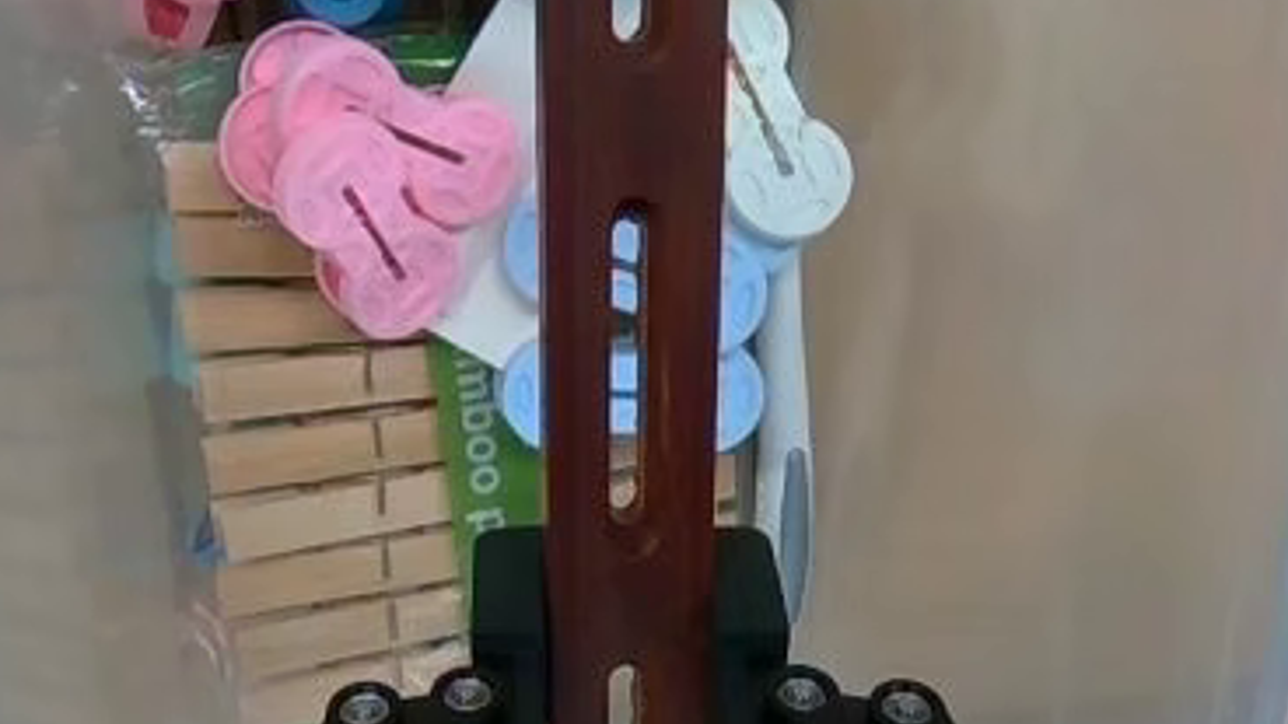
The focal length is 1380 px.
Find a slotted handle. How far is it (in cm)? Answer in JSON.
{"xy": [624, 113], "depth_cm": 15.2}
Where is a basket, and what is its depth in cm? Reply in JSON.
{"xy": [1062, 113], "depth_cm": 32.4}
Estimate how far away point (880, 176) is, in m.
0.324
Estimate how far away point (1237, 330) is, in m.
0.347
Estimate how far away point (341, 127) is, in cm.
25.1
